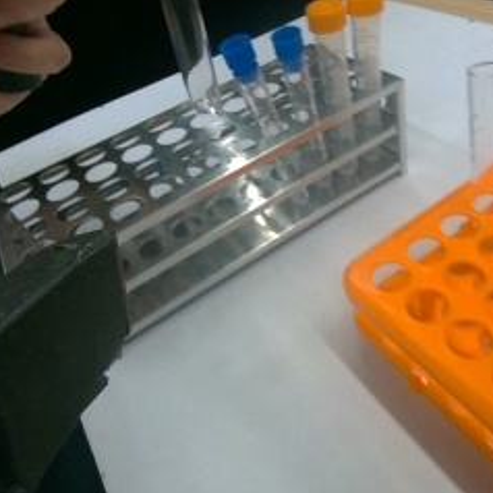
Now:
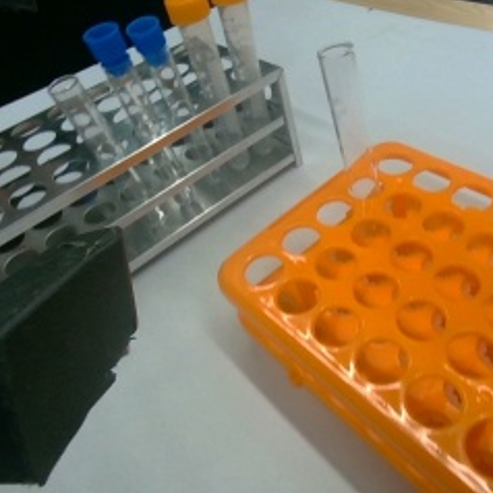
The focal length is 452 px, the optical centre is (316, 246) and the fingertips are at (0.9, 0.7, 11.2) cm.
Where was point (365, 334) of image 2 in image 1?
[489, 346]
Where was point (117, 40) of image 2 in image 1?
[246, 52]
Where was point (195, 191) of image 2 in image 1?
[307, 194]
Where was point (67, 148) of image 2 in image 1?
[196, 144]
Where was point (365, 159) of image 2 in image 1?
[490, 175]
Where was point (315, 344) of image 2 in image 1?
[439, 352]
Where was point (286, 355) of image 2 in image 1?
[407, 360]
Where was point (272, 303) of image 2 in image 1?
[397, 308]
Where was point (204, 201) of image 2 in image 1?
[313, 204]
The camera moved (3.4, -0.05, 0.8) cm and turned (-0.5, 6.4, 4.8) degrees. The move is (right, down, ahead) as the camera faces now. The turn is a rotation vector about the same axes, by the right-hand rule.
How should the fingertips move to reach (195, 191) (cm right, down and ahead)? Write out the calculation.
In image 1: (307, 194)
Lens distortion: small
With the camera's turn undone = (307, 194) rotated by (0.5, -6.4, -4.8) degrees = (252, 193)
Disparity in x = 252 - 195 = 57 px
Pixels from centre = 252 - 316 = -64 px
Depth = (focal length * move right - pixels from centre * move ahead) / disparity = (452 * 3.4 - (-64) * 0.8) / 57 = (1536.8 - (-51.2)) / 57 = 1588 / 57 = 27.9 cm
Right of the camera = (x - centre x) * depth / focal length = (195 - 316) * 27.9 / 452 = -7.5 cm
Down from the camera = (y - centre y) * depth / focal length = (191 - 246) * 27.9 / 452 = -3.4 cm
Offset = (right, down, depth) - fingertips = (-7.5, -3.4, 27.9) - (0.9, 0.7, 11.2) = (-8.4, -4.1, 16.7) cm
Between the fingers? no
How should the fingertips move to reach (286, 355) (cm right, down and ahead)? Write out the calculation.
In image 1: (407, 360)
Lens distortion: small
With the camera's turn undone = (407, 360) rotated by (0.5, -6.4, -4.8) degrees = (364, 348)
Disparity in x = 364 - 286 = 78 px
Pixels from centre = 364 - 316 = 48 px
Depth = (focal length * move right - pixels from centre * move ahead) / disparity = (452 * 3.4 - 48 * 0.8) / 78 = (1536.8 - 38.4) / 78 = 1498.4 / 78 = 19.2 cm
Right of the camera = (x - centre x) * depth / focal length = (286 - 316) * 19.2 / 452 = -1.3 cm
Down from the camera = (y - centre y) * depth / focal length = (355 - 246) * 19.2 / 452 = 4.6 cm
Offset = (right, down, depth) - fingertips = (-1.3, 4.6, 19.2) - (0.9, 0.7, 11.2) = (-2.2, 3.9, 8.0) cm
Between the fingers? no
